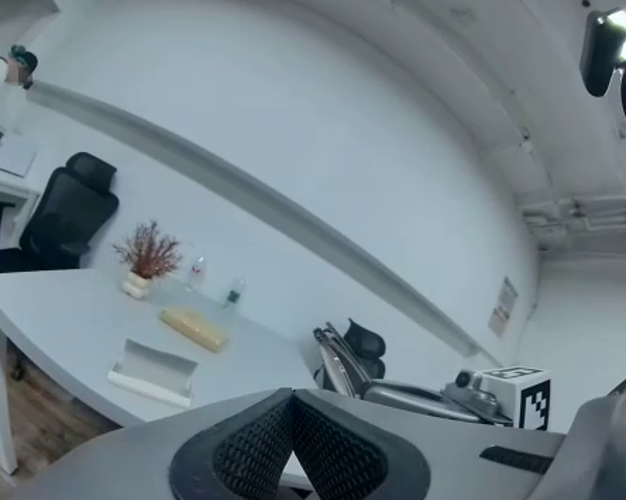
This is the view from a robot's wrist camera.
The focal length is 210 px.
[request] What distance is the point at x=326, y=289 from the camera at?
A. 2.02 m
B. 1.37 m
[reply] B. 1.37 m
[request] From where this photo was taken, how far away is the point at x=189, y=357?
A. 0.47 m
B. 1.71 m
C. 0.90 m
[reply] A. 0.47 m
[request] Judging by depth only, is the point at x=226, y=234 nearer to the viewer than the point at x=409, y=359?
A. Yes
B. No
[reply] A. Yes
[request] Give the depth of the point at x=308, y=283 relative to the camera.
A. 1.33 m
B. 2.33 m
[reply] A. 1.33 m
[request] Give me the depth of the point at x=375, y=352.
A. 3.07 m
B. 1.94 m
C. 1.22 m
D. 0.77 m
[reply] C. 1.22 m
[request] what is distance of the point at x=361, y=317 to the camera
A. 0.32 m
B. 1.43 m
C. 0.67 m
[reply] B. 1.43 m
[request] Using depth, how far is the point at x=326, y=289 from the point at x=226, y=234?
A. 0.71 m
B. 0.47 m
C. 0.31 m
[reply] A. 0.71 m
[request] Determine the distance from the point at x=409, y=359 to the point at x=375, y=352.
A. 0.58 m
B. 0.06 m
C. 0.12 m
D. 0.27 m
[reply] A. 0.58 m
